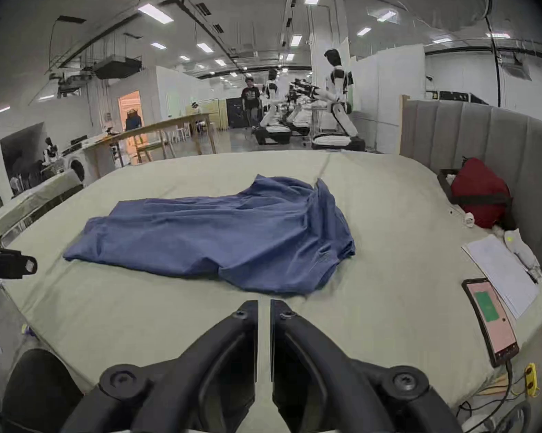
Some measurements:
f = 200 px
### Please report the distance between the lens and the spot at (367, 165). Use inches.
About 30.1in from the camera.

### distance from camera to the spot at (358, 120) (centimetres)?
The spot at (358, 120) sits about 322.8cm away.

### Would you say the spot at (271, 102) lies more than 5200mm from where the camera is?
No.

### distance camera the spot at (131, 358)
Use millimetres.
Somewhere near 152mm.

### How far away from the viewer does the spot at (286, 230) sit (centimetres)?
It's about 33.3cm away.

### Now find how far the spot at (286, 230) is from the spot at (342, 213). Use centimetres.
16.4cm

